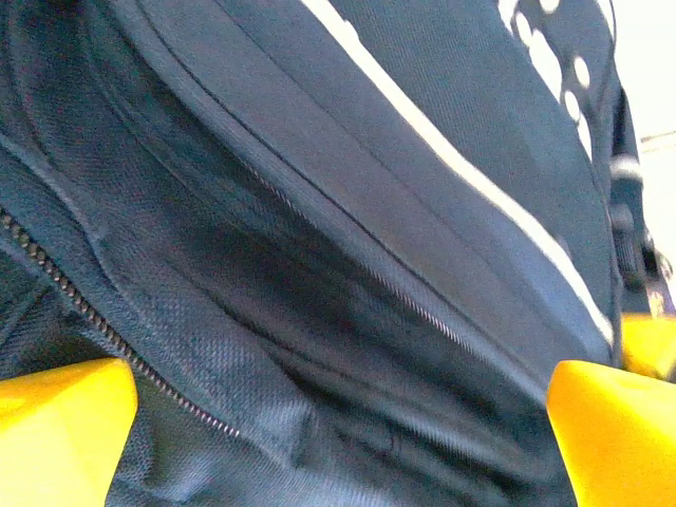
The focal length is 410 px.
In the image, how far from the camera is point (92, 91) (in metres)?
0.085

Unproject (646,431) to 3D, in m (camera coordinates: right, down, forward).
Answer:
(0.050, 0.029, 0.066)

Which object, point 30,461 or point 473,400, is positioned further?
point 473,400

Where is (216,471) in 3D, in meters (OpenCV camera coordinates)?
(-0.028, 0.050, 0.094)

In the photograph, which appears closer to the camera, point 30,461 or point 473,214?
point 30,461

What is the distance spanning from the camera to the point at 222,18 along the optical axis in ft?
0.307

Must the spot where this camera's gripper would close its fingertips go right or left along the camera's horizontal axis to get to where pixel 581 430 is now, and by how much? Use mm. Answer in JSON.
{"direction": "right", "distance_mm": 49}

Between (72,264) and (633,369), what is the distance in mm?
243

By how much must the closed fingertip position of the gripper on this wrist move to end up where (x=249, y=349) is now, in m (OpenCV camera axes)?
(-0.020, -0.008, -0.004)

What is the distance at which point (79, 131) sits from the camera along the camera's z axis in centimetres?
8.5

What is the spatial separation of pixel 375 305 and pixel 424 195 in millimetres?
38

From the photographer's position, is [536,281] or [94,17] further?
[536,281]

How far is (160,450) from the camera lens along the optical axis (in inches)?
3.57

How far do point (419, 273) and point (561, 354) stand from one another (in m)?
0.085

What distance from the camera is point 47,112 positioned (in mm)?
82

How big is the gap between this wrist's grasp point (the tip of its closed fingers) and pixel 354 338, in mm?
17

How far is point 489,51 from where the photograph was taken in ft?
0.552

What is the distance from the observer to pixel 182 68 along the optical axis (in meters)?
0.084

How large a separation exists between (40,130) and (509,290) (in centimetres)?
13.8

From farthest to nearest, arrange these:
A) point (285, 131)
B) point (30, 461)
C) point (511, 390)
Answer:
point (511, 390) > point (285, 131) > point (30, 461)

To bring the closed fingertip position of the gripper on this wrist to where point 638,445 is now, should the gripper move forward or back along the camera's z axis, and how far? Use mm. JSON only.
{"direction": "back", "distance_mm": 28}

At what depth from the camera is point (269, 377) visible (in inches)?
3.62

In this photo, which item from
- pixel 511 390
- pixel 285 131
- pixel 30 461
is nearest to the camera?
pixel 30 461

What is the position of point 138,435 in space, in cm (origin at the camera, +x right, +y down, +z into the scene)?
(-4.4, 4.1, 9.0)

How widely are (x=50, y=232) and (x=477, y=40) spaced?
16.1 centimetres

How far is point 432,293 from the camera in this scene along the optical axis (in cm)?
11.4

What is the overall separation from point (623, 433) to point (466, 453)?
0.066 meters
